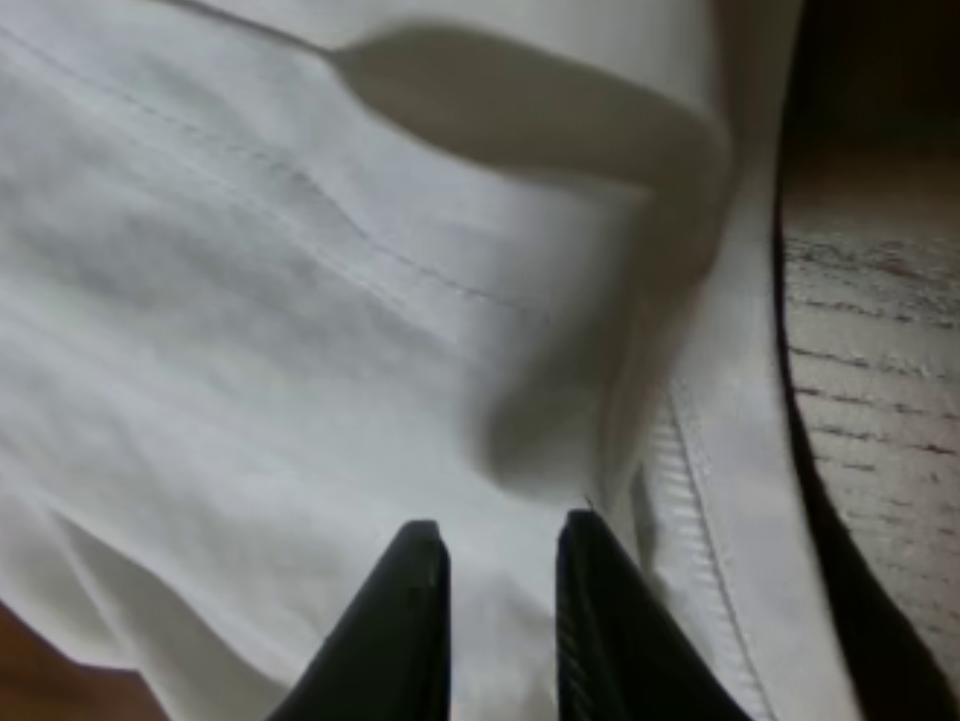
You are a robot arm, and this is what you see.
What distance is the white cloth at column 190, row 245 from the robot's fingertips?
3.0 inches.
